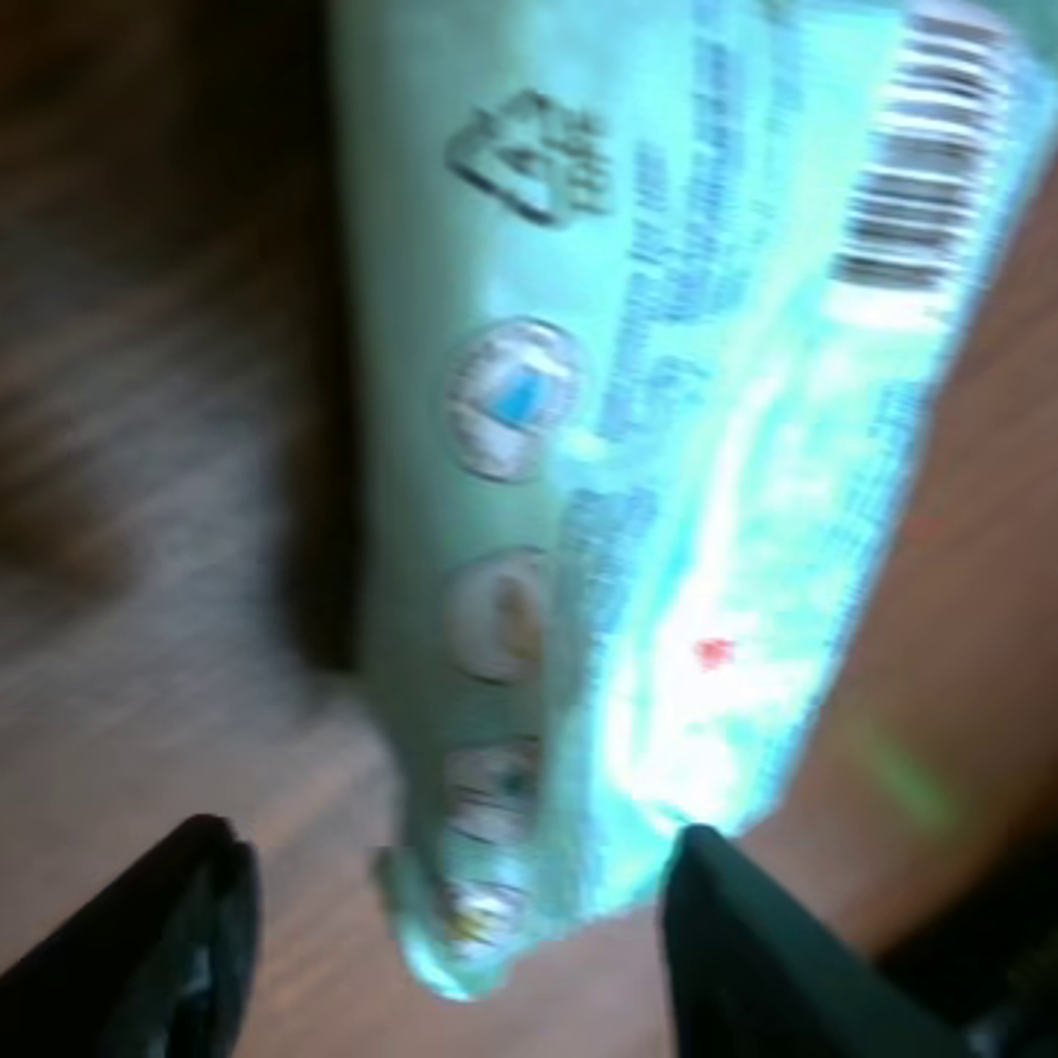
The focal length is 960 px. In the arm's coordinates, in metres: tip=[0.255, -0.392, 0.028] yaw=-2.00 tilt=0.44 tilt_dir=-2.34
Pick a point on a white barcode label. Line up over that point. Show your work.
White barcode label: at (918, 207)
Where the gripper would land: (394, 784)
Offset right in the image: about 0.050 m
Offset up in the image: about 0.058 m
Image right, in the arm's axes = (cos(yaw), sin(yaw)) = (cos(-2.00), sin(-2.00)) = (-0.416, -0.909)
Image up, in the arm's axes = (-sin(yaw), cos(yaw)) = (0.909, -0.416)
Move = offset right * image right + offset up * image up = 0.050 * (-0.416, -0.909) + 0.058 * (0.909, -0.416) = (0.032, -0.070) m
Target = tip + move = (0.255, -0.392) + (0.032, -0.070) = (0.287, -0.462) m
Distance to move = sqrt(0.032^2 + (-0.070)^2) = 0.077 m
Lined up already (within 0.02 m)? 0.077 >= 0.02, so no
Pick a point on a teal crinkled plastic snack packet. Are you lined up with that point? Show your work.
Teal crinkled plastic snack packet: at (689, 192)
Where the gripper would land: (394, 784)
Offset right in the image: about 0.026 m
Offset up in the image: about 0.061 m
Image right, in the arm's axes = (cos(yaw), sin(yaw)) = (cos(-2.00), sin(-2.00)) = (-0.416, -0.909)
Image up, in the arm's axes = (-sin(yaw), cos(yaw)) = (0.909, -0.416)
Move = offset right * image right + offset up * image up = 0.026 * (-0.416, -0.909) + 0.061 * (0.909, -0.416) = (0.045, -0.049) m
Target = tip + move = (0.255, -0.392) + (0.045, -0.049) = (0.300, -0.441) m
Distance to move = sqrt(0.045^2 + (-0.049)^2) = 0.067 m
Lined up (within 0.02 m)? 0.067 >= 0.02, so no
